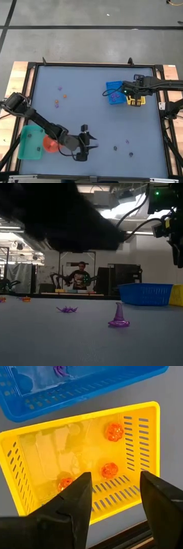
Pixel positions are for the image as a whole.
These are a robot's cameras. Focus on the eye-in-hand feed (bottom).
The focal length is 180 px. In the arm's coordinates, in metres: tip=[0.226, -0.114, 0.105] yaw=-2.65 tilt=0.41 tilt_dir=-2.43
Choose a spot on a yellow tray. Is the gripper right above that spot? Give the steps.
Yellow tray: pixel (27, 486)
Spot straight below the gripper: (69, 443)
Gap right in the image ~ -0.050 m
Gap up in the image ~ -0.036 m
Image right, in the arm's axes = (cos(yaw), sin(yaw)) = (cos(-2.65), sin(-2.65)) = (-0.882, -0.472)
Image up, in the arm's axes = (-sin(yaw), cos(yaw)) = (0.472, -0.882)
Move = gap right * image right + gap up * image up = -0.050 * (-0.882, -0.472) + (-0.036) * (0.472, -0.882) = (0.027, 0.055) m
Target = tip + move = (0.226, -0.114) + (0.027, 0.055) = (0.253, -0.059) m
Length of the move = sqrt(0.027**2 + 0.055**2) = 0.061 m
Lined up (within 0.02 m)? 0.061 >= 0.02, so no
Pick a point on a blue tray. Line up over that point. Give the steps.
Blue tray: pixel (33, 406)
Spot straight below the gripper: (69, 443)
Gap right in the image ~ -0.039 m
Gap up in the image ~ 0.044 m
Image right, in the arm's axes = (cos(yaw), sin(yaw)) = (cos(-2.65), sin(-2.65)) = (-0.882, -0.472)
Image up, in the arm's axes = (-sin(yaw), cos(yaw)) = (0.472, -0.882)
Move = gap right * image right + gap up * image up = -0.039 * (-0.882, -0.472) + 0.044 * (0.472, -0.882) = (0.055, -0.020) m
Target = tip + move = (0.226, -0.114) + (0.055, -0.020) = (0.281, -0.134) m
Length of the move = sqrt(0.055**2 + (-0.020)**2) = 0.059 m
Lined up before the move (within 0.02 m)? 0.059 >= 0.02, so no
